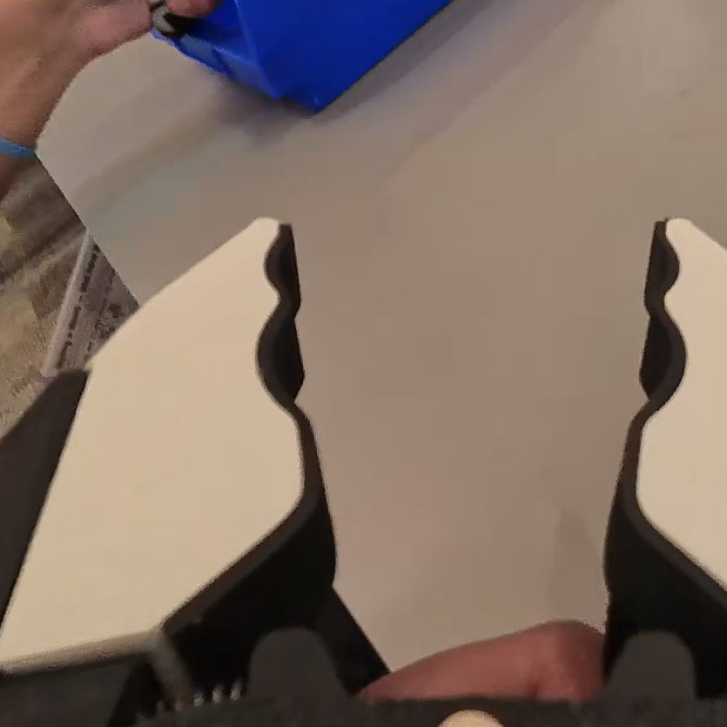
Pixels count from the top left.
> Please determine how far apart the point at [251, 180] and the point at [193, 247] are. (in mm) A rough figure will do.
52
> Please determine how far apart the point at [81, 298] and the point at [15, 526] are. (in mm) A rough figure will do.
760
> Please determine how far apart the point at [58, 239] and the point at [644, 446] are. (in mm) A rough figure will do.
2230
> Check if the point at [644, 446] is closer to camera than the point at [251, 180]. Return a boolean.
True
